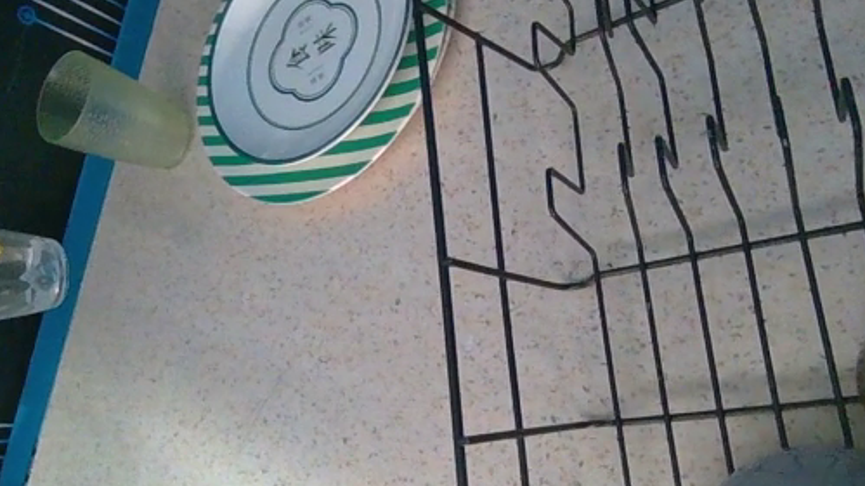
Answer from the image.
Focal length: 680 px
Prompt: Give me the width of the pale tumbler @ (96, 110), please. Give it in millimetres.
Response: 70 mm

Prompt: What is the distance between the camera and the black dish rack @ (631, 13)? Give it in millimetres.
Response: 409 mm

